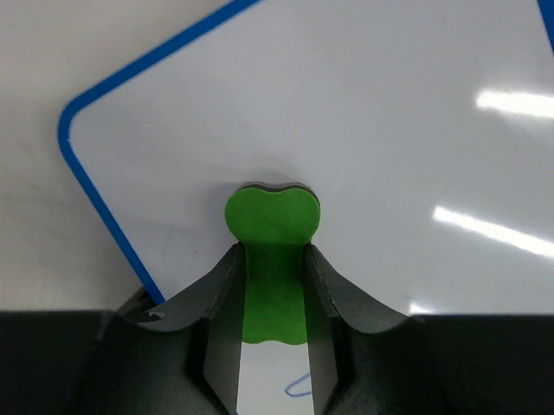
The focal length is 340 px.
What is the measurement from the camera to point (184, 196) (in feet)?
0.484

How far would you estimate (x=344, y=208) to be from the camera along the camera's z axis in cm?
14.4

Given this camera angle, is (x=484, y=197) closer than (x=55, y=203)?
Yes

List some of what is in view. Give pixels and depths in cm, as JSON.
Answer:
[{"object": "green eraser", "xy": [273, 251], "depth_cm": 14.2}]

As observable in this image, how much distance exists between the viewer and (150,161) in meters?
0.144

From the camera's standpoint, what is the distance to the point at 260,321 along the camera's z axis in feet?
0.498

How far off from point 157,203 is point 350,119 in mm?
89

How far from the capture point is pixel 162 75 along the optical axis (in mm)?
135

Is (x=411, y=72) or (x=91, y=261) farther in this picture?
(x=91, y=261)

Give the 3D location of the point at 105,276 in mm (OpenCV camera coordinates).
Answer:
(-94, 34, 183)

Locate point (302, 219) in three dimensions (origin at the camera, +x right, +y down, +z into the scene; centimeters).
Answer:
(0.9, 0.3, 13.7)

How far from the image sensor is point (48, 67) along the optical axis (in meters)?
0.177

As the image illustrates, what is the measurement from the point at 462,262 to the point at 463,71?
0.079 metres

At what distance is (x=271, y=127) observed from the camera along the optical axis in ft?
0.450

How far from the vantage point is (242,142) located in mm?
140

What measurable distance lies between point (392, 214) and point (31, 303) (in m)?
0.178

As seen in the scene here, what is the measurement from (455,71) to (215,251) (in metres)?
0.122

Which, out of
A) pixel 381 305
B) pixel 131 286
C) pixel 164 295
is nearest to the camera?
pixel 381 305
